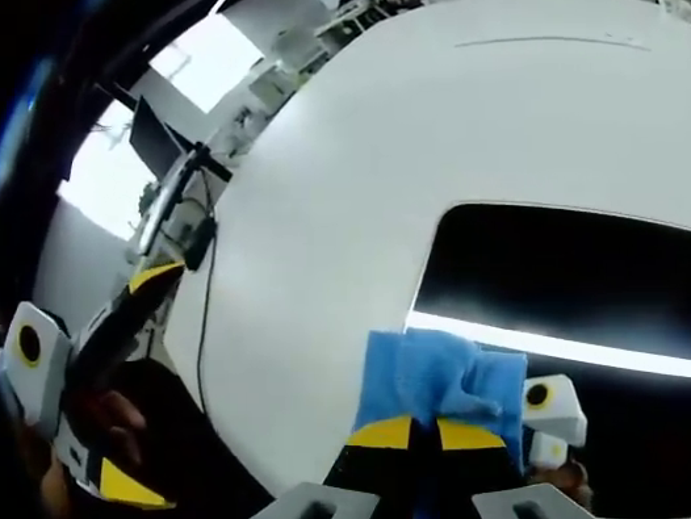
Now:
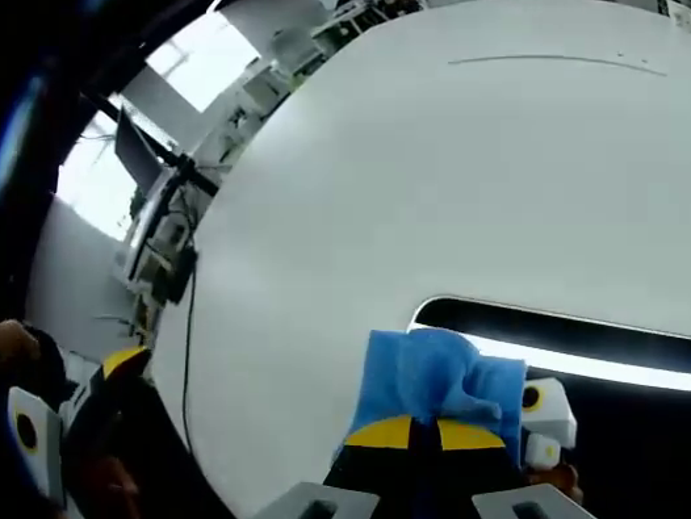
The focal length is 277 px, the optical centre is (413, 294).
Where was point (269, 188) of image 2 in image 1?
[293, 155]
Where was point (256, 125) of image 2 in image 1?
[262, 124]
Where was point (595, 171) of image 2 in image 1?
[585, 115]
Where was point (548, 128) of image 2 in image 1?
[544, 88]
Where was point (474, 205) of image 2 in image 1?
[486, 142]
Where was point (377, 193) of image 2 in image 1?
[400, 142]
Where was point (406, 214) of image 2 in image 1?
[427, 153]
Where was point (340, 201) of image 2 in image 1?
[366, 152]
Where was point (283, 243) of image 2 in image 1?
[310, 193]
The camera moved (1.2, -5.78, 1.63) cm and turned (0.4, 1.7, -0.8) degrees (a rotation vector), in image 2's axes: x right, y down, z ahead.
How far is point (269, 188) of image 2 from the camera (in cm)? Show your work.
Same point in image 1: (293, 155)
Lens distortion: too large to triangulate
Depth: about 31.1 cm
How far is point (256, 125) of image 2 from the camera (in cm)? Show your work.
Same point in image 1: (262, 124)
Lens distortion: too large to triangulate
Depth: about 321.3 cm
